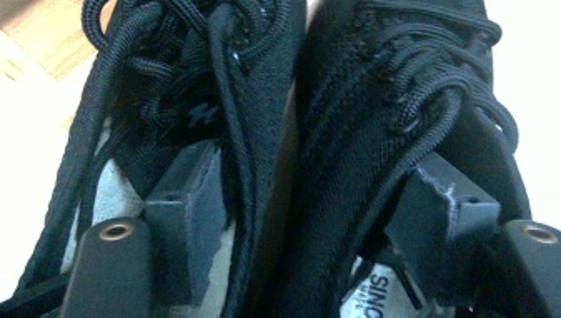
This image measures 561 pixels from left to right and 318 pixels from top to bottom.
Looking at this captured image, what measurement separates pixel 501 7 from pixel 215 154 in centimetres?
24.0

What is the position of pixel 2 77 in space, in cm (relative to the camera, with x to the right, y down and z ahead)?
(-15.7, -4.6, 19.9)

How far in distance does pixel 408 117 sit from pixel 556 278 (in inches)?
1.91

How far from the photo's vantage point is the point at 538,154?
21.0 centimetres

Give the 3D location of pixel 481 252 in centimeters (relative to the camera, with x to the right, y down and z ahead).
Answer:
(4.0, 1.9, 7.3)

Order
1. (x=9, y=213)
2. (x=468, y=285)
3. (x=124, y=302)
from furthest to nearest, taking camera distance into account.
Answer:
(x=9, y=213), (x=468, y=285), (x=124, y=302)

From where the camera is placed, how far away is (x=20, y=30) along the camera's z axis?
0.208 metres

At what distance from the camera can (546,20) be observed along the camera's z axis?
238mm

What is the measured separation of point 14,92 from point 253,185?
7.22 inches

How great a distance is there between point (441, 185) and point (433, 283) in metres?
0.021

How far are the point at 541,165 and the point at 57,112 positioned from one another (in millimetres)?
271

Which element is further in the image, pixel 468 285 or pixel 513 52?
pixel 513 52

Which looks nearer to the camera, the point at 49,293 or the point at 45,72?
the point at 49,293

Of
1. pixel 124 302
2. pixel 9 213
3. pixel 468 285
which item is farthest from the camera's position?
pixel 9 213

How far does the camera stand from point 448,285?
7.7 centimetres

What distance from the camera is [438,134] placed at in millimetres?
91

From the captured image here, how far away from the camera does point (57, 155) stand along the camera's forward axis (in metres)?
0.194

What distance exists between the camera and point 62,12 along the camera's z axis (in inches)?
8.37

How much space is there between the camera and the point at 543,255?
0.212ft

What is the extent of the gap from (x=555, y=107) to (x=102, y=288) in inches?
10.17

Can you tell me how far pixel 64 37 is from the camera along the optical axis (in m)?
0.208

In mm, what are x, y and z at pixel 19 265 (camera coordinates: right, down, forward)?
(-131, 54, 177)

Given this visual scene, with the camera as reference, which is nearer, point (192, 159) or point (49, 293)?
point (49, 293)
